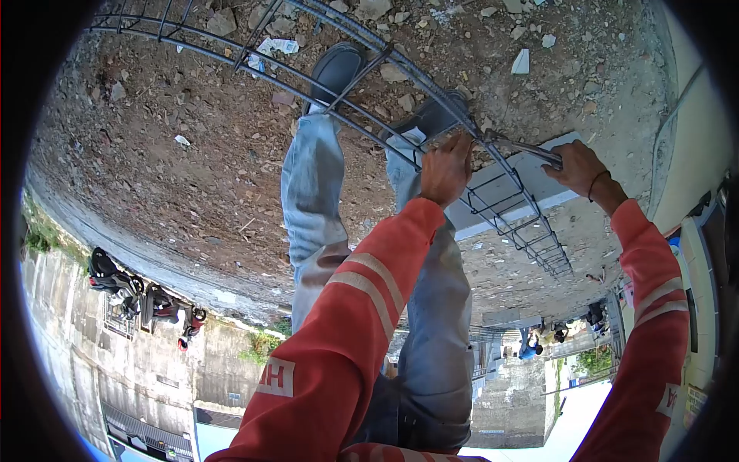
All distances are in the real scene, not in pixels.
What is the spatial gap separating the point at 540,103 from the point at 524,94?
7.3cm

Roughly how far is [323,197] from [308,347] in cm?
31.5

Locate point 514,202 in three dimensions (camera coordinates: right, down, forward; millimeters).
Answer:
(405, -96, 644)

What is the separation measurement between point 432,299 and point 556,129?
72.2 centimetres

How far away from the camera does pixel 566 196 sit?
60.6 cm

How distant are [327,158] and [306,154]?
47 millimetres

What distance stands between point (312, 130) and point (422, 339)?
0.480 m

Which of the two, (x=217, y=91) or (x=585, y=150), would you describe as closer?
(x=585, y=150)

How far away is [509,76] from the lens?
46.3cm

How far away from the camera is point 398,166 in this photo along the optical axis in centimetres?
57.8

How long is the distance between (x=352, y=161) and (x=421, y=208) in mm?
493

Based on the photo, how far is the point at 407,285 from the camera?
30.0 cm

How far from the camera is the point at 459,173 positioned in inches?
14.21

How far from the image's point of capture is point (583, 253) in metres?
1.452

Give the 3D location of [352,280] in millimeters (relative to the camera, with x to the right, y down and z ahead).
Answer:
(-32, 51, 249)

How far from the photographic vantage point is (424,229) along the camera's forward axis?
0.345 m

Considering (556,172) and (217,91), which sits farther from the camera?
(217,91)

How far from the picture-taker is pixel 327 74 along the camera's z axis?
0.435 metres

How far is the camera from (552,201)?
615 mm

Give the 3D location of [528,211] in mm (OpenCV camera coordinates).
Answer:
(483, -73, 676)
